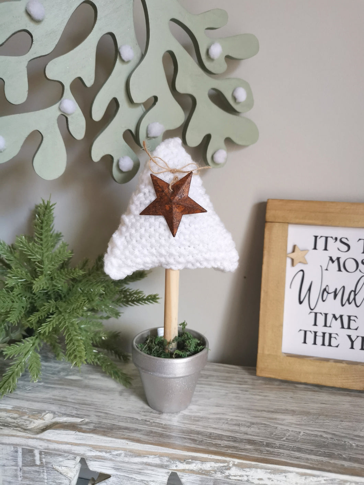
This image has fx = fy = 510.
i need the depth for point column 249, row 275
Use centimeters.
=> 53.2 centimetres.
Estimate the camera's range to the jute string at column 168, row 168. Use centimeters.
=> 42.4 centimetres.
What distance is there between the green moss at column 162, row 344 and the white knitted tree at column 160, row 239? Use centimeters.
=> 10.5 centimetres.
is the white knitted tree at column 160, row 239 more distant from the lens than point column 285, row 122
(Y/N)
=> N.
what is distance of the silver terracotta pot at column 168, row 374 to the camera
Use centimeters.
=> 42.8 centimetres.
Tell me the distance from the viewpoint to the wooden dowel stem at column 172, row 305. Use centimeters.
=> 45.5 centimetres.
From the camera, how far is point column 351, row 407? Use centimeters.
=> 45.5 centimetres.
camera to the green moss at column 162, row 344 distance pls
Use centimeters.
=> 46.1 centimetres.
